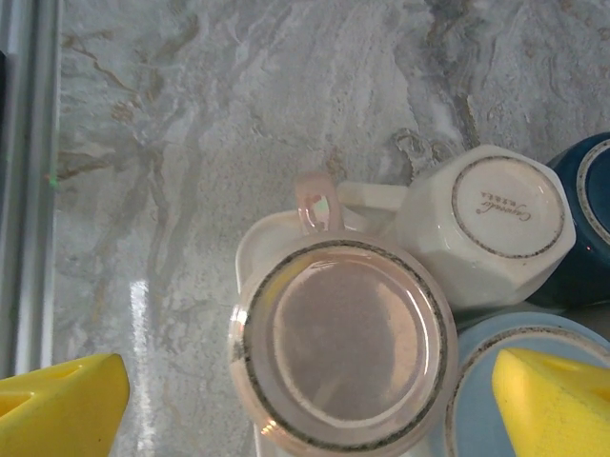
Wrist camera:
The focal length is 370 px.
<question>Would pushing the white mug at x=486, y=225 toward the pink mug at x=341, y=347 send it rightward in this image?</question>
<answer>No</answer>
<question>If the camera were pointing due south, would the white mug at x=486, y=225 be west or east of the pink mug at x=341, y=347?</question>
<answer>West</answer>
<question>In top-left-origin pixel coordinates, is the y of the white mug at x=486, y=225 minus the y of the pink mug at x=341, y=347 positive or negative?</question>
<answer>Negative</answer>
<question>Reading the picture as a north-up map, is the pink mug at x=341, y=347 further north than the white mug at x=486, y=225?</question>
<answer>No</answer>
